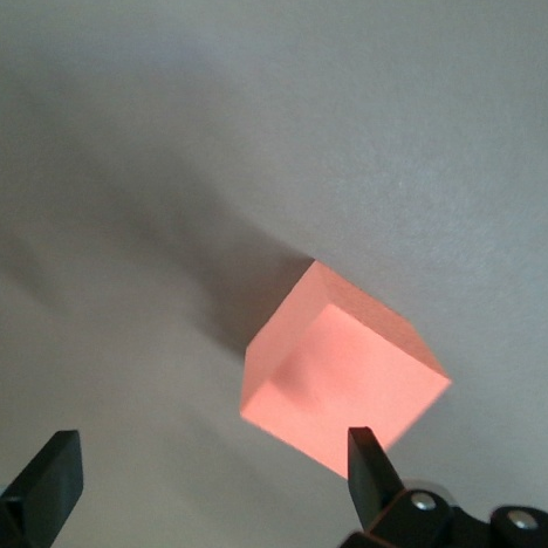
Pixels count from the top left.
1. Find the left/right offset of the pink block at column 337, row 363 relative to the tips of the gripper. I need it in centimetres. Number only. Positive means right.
4.6
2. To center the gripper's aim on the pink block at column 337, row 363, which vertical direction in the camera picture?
up
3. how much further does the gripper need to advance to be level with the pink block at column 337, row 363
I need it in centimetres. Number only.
1.2
